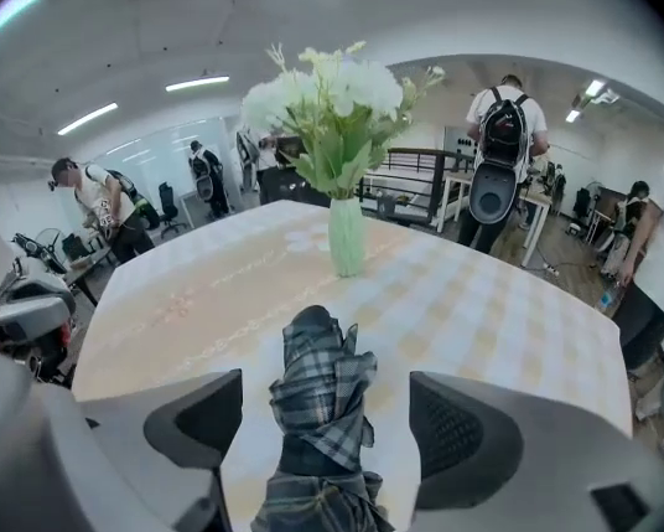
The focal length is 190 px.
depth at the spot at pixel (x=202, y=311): 28 centimeters.
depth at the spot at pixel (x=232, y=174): 445 centimeters.
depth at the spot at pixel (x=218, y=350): 22 centimeters.
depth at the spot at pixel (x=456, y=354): 20 centimeters.
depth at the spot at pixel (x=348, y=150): 19 centimeters.
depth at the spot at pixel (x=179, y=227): 349 centimeters.
